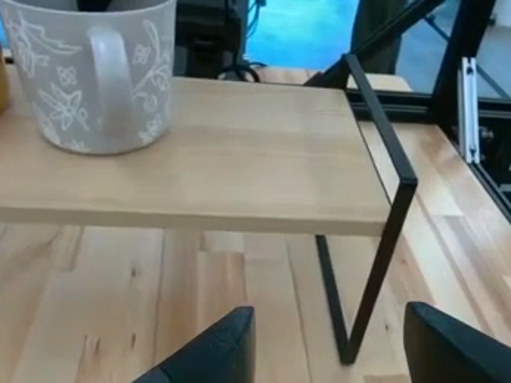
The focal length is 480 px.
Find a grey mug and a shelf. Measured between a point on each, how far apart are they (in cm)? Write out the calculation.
Grey mug: pixel (95, 63), depth ≈ 25.4 cm
Shelf: pixel (251, 165), depth ≈ 32.3 cm
Offset across the image ≈ 9.0 cm
Depth offset = 32.3 − 25.4 = 6.9 cm
Total distance = √(offset across the image² + depth offset²) = √(9.0² + 6.9²) = 11.3 cm
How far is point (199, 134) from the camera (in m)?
0.345
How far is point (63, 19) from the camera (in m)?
0.246
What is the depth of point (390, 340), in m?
0.411
